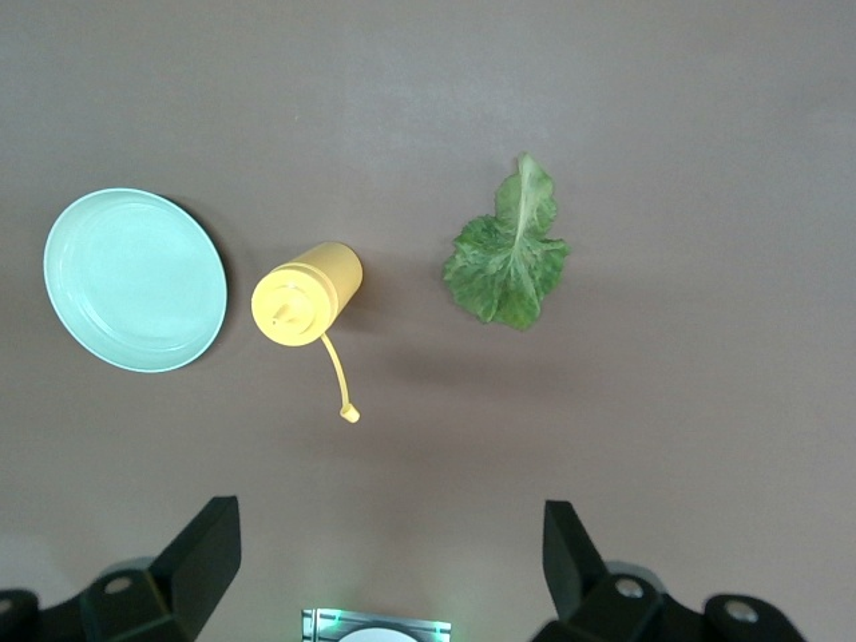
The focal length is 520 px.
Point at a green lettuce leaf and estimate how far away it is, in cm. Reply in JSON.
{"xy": [508, 253], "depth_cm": 52.4}
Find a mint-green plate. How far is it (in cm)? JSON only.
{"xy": [135, 277], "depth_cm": 56.4}
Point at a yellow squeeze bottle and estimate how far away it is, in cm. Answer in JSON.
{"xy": [306, 293], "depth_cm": 39.1}
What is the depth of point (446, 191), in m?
0.527
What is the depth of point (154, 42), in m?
0.503
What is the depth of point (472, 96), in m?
0.500
